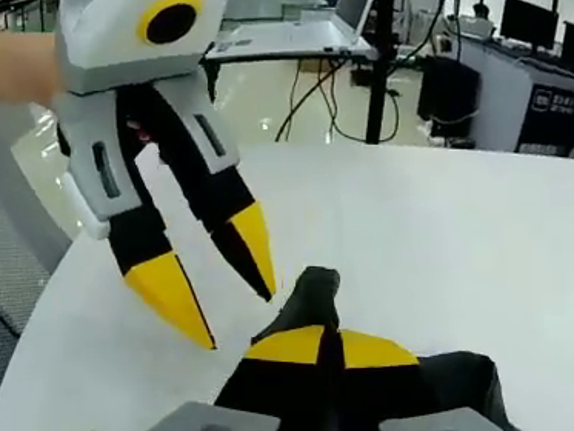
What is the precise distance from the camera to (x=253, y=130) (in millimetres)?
2405

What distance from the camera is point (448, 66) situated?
201.3cm

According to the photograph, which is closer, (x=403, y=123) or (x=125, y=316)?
(x=125, y=316)

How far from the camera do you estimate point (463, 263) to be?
0.900 feet

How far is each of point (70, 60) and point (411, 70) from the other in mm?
4484

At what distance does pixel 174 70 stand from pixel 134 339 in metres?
0.197

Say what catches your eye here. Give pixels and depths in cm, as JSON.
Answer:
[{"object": "garment", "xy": [476, 388], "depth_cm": 16.3}]

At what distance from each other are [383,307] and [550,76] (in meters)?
1.969

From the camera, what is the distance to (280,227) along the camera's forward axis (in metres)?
0.326

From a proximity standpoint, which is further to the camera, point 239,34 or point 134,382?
point 239,34

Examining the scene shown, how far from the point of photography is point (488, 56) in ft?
5.556

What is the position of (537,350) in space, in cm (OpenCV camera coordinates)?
(19.7, 11.8, 19.0)

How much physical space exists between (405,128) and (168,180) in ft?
7.869

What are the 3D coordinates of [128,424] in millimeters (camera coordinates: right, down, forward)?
(-110, 143, 168)

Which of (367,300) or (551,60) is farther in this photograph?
(551,60)

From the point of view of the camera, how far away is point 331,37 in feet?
1.710

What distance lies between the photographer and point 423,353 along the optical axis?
0.687 ft

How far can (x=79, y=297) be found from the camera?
9.77 inches
